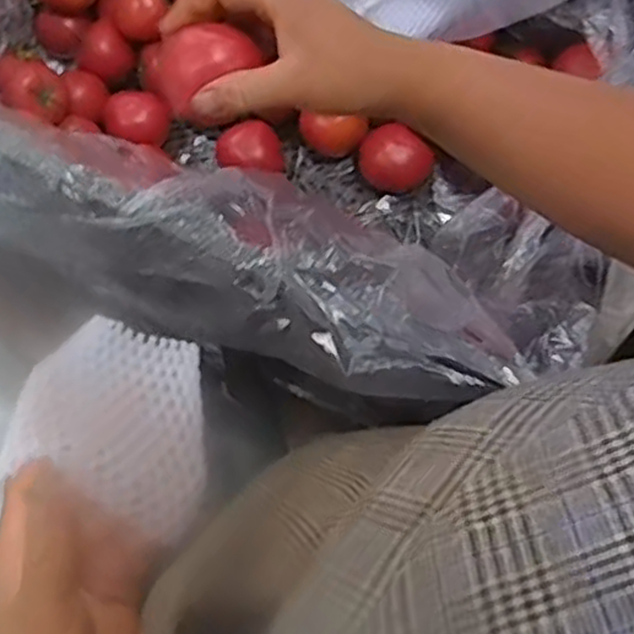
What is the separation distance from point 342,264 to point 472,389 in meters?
0.103

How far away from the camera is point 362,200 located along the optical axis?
75.8 cm

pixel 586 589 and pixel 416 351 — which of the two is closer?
pixel 586 589

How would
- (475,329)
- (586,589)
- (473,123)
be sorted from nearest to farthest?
(586,589) → (473,123) → (475,329)

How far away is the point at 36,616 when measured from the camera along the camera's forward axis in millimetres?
296

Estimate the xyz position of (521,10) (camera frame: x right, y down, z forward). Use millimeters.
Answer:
(173, -260, 631)

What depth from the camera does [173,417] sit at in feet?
1.256

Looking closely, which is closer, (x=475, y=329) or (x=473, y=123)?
(x=473, y=123)

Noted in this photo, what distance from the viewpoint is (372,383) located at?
46.0cm

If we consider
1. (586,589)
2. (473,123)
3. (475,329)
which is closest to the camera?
(586,589)

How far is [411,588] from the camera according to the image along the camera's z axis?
269 millimetres

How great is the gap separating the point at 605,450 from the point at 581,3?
1.719 ft

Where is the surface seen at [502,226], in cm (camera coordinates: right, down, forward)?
(14.8, -7.6, 62.7)

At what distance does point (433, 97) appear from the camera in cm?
41.3

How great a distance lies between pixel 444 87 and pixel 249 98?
10.7 centimetres

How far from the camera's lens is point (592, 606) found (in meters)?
0.232

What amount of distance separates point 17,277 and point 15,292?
0.044 ft

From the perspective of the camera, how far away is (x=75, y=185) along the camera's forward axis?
0.485m

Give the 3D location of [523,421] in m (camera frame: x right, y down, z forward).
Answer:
(0.077, 0.037, 0.305)

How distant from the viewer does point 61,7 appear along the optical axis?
0.737m

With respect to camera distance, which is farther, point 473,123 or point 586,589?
point 473,123

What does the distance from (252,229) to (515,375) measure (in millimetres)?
174

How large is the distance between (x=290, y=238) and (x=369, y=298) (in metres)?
0.061
